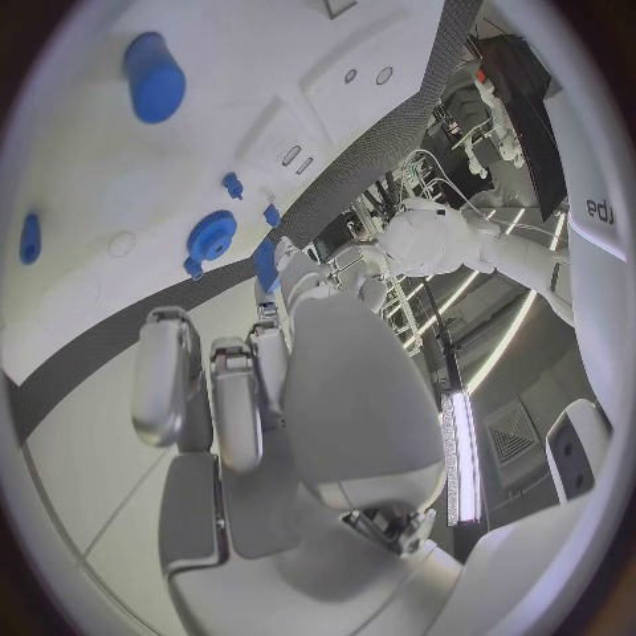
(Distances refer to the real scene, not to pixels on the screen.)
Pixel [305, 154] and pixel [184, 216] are 0.141 m apart.
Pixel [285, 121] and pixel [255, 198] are 0.098 m apart.
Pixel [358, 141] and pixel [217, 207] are 0.237 m apart.
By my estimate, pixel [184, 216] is 0.132 m from the camera.
